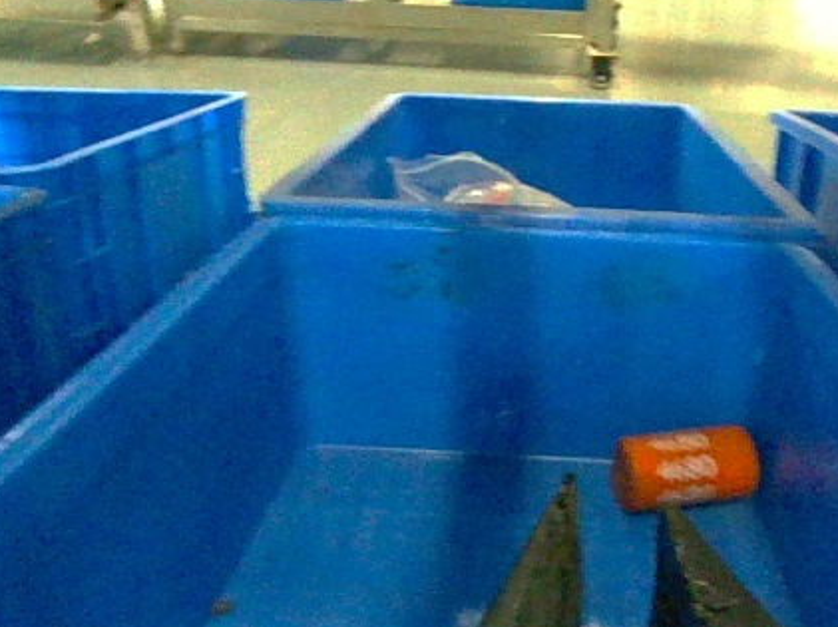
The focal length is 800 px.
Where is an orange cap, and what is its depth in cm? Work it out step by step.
Pixel: (687, 468)
Edge pixels: (614, 477), (758, 459)
Apparent size = √((758 - 614)² + (477 - 459)²) = 145 px
Physical size ≈ 8.6 cm
Depth = focal length × physical size / apparent size = 800 × 8.6 / 145 = 47.4 cm
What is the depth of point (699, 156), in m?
0.80
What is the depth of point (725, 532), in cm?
46.7
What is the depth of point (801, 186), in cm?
81.7
